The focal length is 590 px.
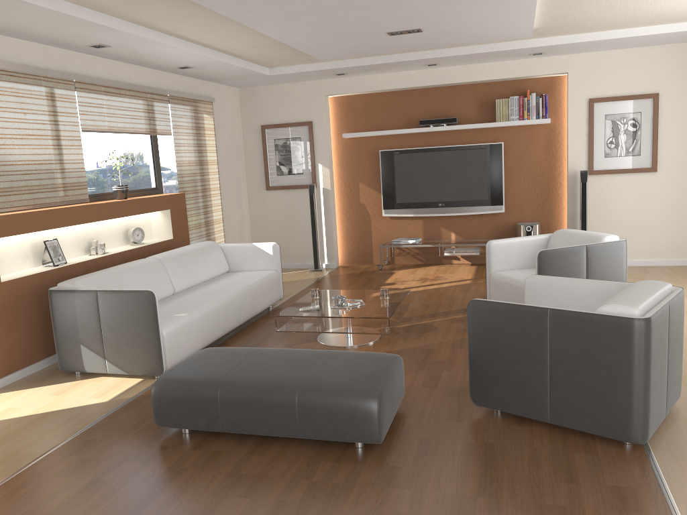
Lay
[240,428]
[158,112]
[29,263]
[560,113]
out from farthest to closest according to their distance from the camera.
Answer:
[560,113], [158,112], [29,263], [240,428]

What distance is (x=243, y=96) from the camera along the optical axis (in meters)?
8.14

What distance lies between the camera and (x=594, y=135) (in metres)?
6.99

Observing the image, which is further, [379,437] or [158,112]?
[158,112]

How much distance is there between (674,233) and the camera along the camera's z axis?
6.94 meters

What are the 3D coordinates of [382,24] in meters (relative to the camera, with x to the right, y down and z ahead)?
(0.31, -1.88, 4.80)

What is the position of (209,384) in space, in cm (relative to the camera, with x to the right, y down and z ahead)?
(-71, 67, 314)

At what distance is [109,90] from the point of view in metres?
5.52

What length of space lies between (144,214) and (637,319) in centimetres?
504

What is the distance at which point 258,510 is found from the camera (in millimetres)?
2523

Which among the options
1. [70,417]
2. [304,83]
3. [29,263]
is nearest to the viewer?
[70,417]

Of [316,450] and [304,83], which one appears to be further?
[304,83]

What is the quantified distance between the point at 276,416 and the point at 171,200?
12.8 feet

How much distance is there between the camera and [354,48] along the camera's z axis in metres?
5.77

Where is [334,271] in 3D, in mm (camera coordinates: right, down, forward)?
(-120, 191, 7892)

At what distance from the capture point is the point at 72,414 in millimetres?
3661

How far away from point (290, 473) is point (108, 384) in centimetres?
194

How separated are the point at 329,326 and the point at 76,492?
226 cm

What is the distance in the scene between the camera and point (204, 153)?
7.20 meters

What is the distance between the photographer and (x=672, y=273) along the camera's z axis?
656 centimetres

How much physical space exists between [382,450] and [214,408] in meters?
0.90

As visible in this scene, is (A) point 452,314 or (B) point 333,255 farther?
(B) point 333,255

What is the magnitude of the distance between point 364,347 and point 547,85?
14.8ft
